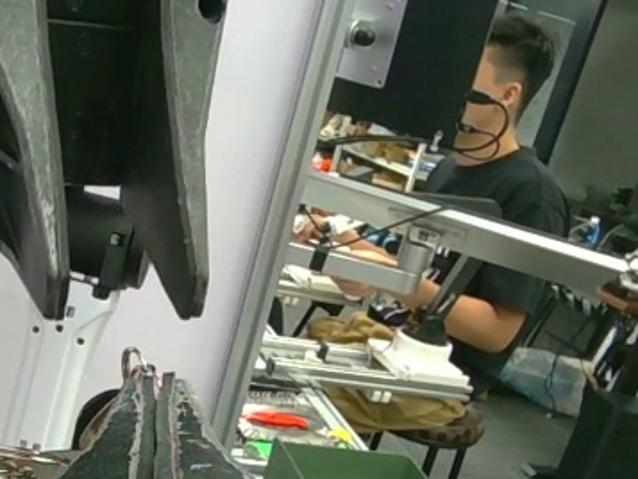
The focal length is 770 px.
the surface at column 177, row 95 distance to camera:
19.1 cm.
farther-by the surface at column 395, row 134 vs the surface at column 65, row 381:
49.3 cm.
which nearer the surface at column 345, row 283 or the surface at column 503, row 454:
The surface at column 345, row 283.
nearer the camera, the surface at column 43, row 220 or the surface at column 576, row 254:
The surface at column 43, row 220.
